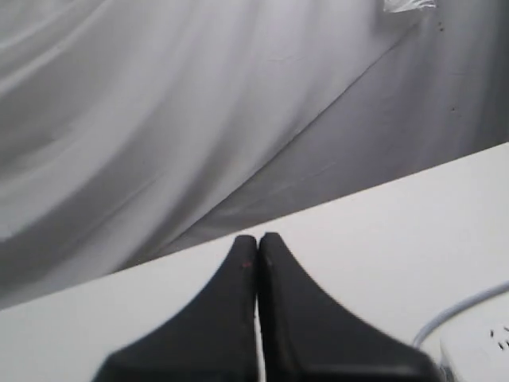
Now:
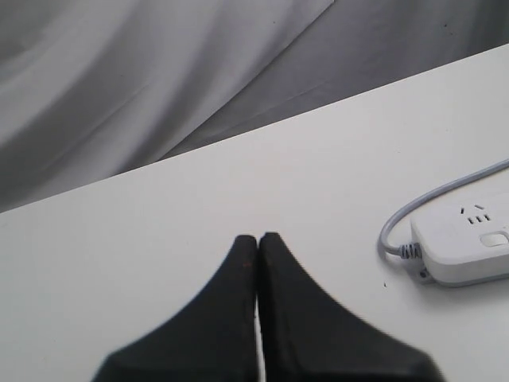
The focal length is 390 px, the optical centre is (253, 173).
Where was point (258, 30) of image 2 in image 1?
[274, 117]
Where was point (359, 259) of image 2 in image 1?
hidden
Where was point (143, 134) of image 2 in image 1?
[162, 215]
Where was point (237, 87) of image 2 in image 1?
[253, 169]
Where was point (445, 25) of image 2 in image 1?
[452, 110]
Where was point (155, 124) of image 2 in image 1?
[174, 205]
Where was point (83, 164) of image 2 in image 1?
[102, 245]
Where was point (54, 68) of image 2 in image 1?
[82, 155]
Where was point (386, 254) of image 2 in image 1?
hidden
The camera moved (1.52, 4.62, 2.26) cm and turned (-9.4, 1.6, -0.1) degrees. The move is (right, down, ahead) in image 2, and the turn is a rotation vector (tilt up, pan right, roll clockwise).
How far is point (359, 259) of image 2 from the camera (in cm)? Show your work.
In image 1: hidden, so can't triangulate
Depth by eye: about 35.8 cm
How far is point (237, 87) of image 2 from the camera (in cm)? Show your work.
In image 1: (253, 169)
Lens distortion: small
With the camera's turn undone = (253, 169) rotated by (9.4, -1.6, 0.1) degrees = (242, 104)
Disparity in y = 104 - 87 = 17 px
Pixels from centre = 104 - 173 = -69 px
Depth = (focal length * move down - pixels from centre * move ahead) / disparity = (390 * 4.62 - (-69) * 2.26) / 17 = (1801.8 - (-155.94)) / 17 = 1957.74 / 17 = 115.2 cm
